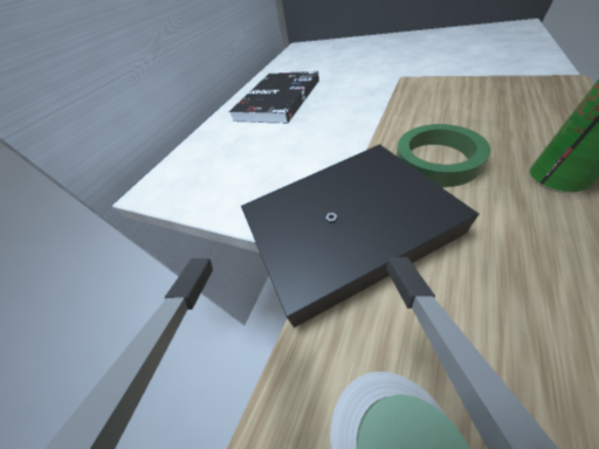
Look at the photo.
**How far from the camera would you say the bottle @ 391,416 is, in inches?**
2.6 inches

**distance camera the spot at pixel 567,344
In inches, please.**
6.6 inches

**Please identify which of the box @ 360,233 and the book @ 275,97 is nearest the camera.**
the box

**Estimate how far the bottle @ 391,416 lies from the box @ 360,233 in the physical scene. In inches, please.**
6.3 inches

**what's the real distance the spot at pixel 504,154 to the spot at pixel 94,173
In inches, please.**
24.2 inches

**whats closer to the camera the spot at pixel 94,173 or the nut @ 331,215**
the nut @ 331,215

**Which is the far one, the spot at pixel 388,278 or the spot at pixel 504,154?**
the spot at pixel 504,154

